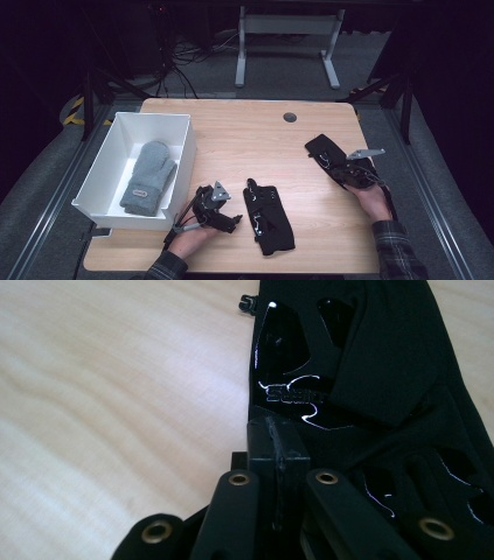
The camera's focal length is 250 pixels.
Compute the depth of the glove located at 378,379 in camera coordinates. In camera coordinates, the glove located at 378,379 has a depth of 0.113 metres.
Compute the depth of the point at 377,317 in camera coordinates. In camera coordinates, the point at 377,317 has a depth of 0.137 metres.
Compute the depth of the point at 35,447 in camera coordinates. In camera coordinates, the point at 35,447 has a depth of 0.126 metres.
Compute the depth of the point at 174,457 in camera coordinates. In camera coordinates, the point at 174,457 has a depth of 0.120 metres.
